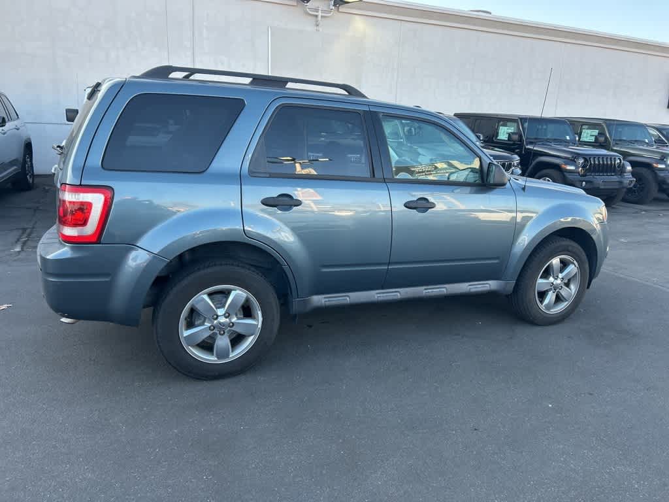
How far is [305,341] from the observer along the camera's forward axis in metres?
4.22

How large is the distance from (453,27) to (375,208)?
1352 cm

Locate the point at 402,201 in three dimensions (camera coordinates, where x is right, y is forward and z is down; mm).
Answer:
(491, 3854, -358)

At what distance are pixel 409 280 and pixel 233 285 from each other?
1.38m

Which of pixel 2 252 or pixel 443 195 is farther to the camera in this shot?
pixel 2 252

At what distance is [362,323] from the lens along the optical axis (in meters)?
4.61

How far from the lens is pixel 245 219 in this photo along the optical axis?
339 centimetres

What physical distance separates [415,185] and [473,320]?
5.01 ft

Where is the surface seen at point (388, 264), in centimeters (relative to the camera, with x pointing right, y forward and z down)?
(40, 392, 10)

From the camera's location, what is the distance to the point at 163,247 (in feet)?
10.5

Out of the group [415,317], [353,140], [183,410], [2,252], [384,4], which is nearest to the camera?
[183,410]

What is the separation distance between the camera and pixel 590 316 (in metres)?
5.02

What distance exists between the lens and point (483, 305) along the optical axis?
5.18 meters

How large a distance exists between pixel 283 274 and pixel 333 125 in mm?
1114

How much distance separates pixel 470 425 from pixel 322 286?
1.35 metres

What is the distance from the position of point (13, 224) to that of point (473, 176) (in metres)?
6.65

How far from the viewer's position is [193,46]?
40.4ft

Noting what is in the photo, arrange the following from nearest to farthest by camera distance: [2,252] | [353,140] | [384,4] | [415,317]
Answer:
1. [353,140]
2. [415,317]
3. [2,252]
4. [384,4]

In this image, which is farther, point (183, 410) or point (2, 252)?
point (2, 252)

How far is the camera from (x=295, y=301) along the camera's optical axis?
3730 mm

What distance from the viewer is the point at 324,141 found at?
3.73m

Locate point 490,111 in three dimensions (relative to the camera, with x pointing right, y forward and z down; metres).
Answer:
(4.95, 16.77, -4.41)
